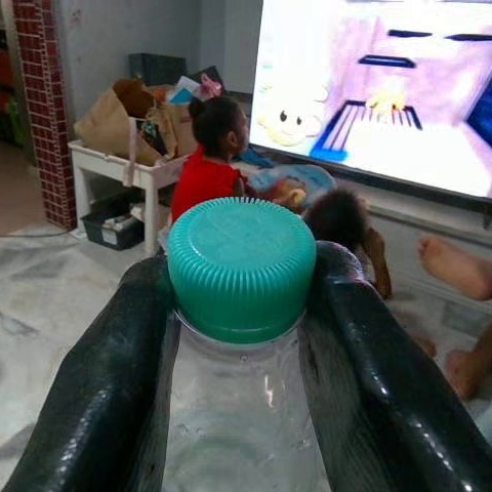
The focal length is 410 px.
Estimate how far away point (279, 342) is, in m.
0.084
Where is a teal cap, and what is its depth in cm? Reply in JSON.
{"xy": [241, 268], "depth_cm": 7.3}
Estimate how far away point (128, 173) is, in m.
1.449
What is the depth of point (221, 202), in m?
0.093
